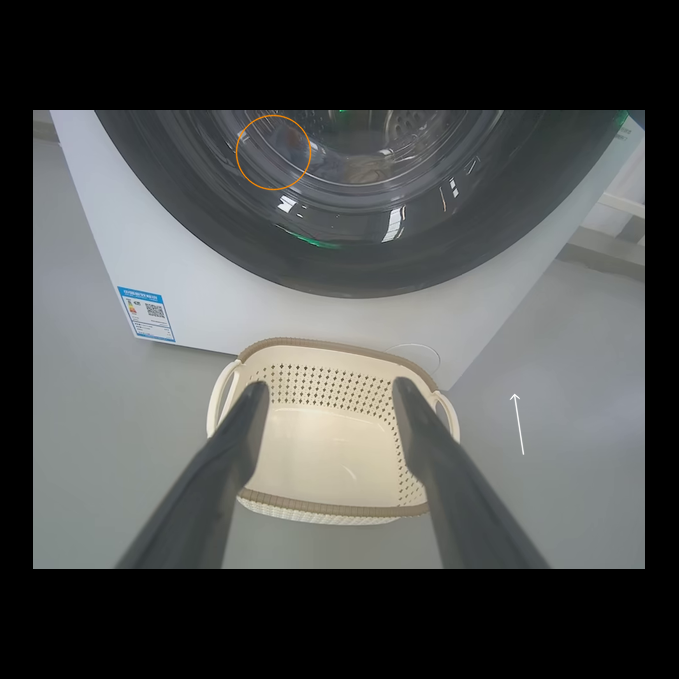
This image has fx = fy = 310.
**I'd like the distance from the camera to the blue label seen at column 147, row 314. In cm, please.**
About 48.5 centimeters.

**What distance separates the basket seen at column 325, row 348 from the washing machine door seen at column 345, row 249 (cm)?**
About 16.0 centimeters.

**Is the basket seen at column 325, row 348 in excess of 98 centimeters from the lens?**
No.

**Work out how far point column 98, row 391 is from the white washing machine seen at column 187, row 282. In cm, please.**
About 23.5 centimeters.

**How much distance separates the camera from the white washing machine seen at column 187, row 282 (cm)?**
About 43.3 centimeters.

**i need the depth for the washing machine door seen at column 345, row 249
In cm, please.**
About 34.9 centimeters.

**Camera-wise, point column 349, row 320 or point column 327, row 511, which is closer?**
Point column 327, row 511.

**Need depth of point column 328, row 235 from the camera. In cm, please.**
About 34.8 centimeters.

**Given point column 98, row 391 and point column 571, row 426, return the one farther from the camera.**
Point column 571, row 426.

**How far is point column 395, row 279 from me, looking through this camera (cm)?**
About 35.8 centimeters.

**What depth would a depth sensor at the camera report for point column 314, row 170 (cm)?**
About 34.9 centimeters.

